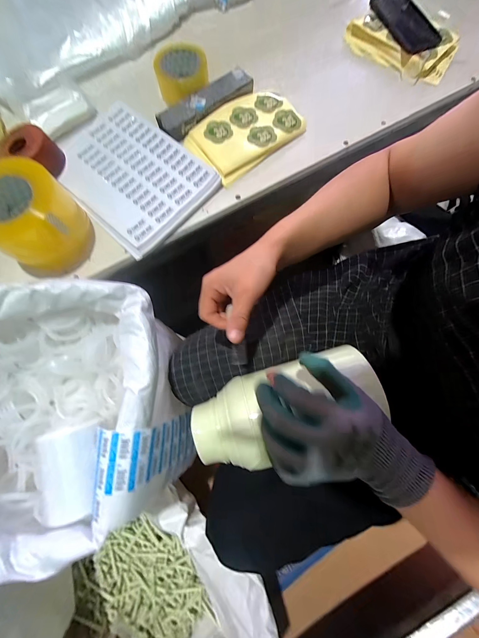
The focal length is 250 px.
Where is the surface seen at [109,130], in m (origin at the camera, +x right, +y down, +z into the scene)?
(-0.254, -0.367, 0.480)

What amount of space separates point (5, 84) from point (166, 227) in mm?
468

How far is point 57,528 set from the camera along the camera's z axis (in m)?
0.32

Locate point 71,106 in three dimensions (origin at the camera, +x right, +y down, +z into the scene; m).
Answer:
(-0.327, -0.413, 0.478)

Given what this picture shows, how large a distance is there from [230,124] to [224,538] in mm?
710

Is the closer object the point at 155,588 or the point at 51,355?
the point at 51,355

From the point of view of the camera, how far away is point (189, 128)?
1.582 feet

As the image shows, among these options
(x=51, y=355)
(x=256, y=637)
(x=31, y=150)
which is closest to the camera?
(x=51, y=355)

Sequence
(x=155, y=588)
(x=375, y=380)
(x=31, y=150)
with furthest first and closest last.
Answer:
(x=155, y=588)
(x=31, y=150)
(x=375, y=380)

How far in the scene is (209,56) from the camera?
0.64 meters

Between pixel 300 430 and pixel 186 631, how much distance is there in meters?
0.95

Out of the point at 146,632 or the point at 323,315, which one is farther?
the point at 146,632

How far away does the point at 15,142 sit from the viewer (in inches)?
16.78

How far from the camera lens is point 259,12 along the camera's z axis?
611mm

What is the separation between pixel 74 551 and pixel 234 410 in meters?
0.25

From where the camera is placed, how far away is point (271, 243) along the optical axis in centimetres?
30.2

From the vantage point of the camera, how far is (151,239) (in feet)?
1.38

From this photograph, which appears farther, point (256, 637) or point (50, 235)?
point (256, 637)

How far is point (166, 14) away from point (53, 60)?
0.919 feet

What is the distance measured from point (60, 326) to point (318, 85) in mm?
678

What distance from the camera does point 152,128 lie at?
0.47 meters

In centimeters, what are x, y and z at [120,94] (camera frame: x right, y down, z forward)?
(-27.1, -51.5, 56.2)

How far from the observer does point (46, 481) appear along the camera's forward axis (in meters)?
0.33
